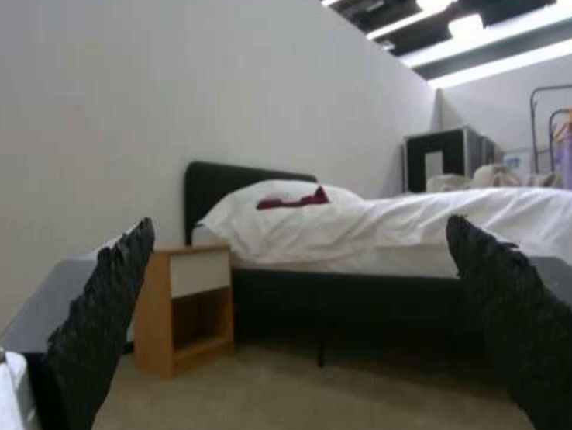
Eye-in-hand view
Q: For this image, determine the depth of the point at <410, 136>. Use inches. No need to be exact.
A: About 205 inches
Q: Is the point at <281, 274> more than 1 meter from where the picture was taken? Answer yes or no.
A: Yes
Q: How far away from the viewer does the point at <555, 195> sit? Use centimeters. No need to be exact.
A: About 120 centimeters
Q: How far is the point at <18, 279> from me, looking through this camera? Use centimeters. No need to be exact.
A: About 168 centimeters
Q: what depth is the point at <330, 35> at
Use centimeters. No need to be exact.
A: About 378 centimeters
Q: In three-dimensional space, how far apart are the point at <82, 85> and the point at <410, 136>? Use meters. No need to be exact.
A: About 4.26 meters
